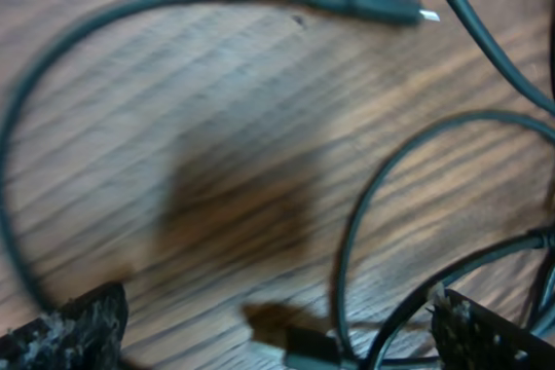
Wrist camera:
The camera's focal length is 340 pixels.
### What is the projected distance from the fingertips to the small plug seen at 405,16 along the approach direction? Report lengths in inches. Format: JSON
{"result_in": 2.2}

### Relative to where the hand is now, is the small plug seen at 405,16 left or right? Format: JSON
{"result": "right"}

